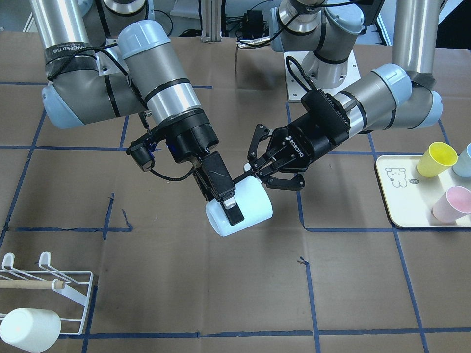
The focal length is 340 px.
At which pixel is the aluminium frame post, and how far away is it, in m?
(211, 10), 1.093 m
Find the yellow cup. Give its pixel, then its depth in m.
(438, 157), 0.935 m
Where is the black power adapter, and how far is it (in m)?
(255, 25), 2.210 m
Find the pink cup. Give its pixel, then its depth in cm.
(458, 202), 87.9 cm
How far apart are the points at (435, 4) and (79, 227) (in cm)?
88.4
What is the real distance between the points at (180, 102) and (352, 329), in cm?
60.9
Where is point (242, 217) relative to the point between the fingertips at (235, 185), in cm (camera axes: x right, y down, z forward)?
1.0, 4.6, -5.2
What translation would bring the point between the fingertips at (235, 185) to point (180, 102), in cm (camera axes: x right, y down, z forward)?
-8.0, -12.1, -5.0
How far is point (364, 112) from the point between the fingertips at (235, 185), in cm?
23.6
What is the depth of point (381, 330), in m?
0.754
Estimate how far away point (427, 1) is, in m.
0.605
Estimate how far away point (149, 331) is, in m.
0.733
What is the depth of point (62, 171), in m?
0.912
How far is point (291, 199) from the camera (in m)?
0.908
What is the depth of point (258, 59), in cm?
113.8
